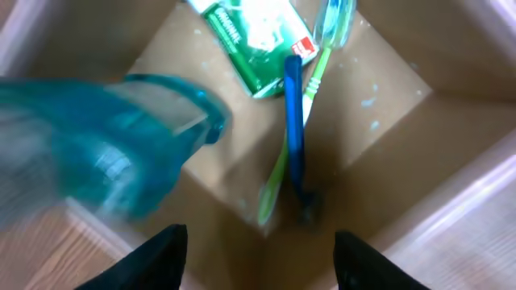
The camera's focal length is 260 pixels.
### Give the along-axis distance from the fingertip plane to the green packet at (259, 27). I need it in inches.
4.3 inches.

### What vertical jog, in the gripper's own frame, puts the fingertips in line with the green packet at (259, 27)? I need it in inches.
2.6 inches up.

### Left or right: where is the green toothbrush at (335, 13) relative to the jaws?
Right.

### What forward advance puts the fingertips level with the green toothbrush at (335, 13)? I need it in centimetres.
13.2 centimetres.

